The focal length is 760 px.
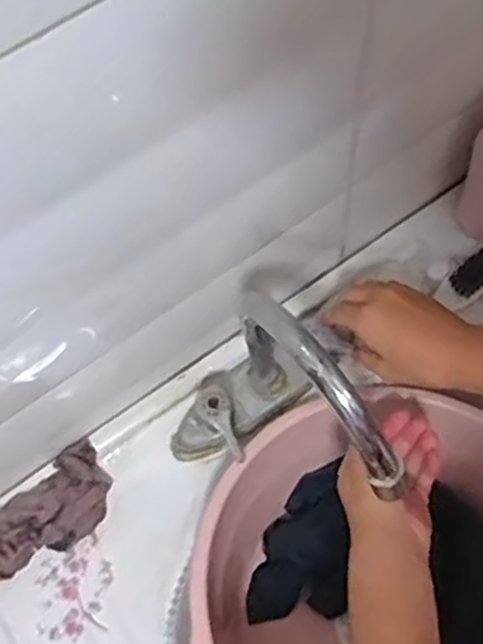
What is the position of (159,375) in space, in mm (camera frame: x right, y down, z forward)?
(-71, 46, 677)

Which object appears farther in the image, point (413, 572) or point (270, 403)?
point (270, 403)

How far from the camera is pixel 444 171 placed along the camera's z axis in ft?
2.132

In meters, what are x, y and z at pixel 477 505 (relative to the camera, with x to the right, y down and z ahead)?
(0.219, 0.169, 0.698)

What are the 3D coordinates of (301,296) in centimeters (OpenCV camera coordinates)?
(5.5, -2.4, 69.0)

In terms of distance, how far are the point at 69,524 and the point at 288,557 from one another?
0.189 m

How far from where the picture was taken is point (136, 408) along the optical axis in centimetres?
68.2

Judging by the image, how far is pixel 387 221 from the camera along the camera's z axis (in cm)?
67.0

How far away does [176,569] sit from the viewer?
2.152 ft

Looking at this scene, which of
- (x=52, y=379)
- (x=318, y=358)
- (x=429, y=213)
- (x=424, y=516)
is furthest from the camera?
(x=429, y=213)

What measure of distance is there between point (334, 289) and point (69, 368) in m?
0.244

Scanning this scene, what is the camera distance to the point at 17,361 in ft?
2.021

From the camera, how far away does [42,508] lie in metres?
0.649

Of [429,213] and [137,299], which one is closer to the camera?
[137,299]

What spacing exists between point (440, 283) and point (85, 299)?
33.4 centimetres

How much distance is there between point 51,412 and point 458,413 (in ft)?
1.143

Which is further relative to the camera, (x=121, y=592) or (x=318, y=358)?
(x=121, y=592)

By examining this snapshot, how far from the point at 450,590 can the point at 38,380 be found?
40.5 cm

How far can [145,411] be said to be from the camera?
0.685 m

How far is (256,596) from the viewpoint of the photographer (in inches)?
27.09

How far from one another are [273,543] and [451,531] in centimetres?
16.6

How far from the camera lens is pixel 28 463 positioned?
0.682 metres

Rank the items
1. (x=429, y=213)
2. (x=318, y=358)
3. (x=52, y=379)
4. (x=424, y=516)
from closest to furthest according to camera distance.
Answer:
(x=318, y=358) < (x=424, y=516) < (x=52, y=379) < (x=429, y=213)
